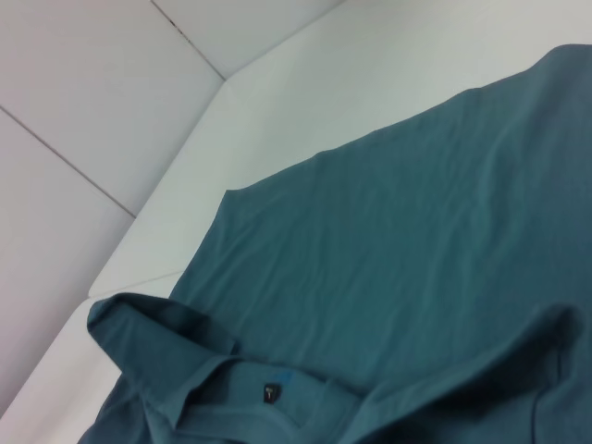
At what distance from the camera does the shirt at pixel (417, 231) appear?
~43.9 centimetres
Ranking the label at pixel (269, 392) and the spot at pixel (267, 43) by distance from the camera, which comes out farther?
The spot at pixel (267, 43)
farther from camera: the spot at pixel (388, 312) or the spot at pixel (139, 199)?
The spot at pixel (139, 199)
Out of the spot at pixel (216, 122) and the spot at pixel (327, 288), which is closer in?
The spot at pixel (327, 288)
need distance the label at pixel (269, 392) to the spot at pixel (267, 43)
~82.0 centimetres
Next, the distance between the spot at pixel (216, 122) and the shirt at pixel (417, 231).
~68.6 centimetres
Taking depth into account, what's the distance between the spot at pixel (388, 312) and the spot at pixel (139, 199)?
~75.1 centimetres
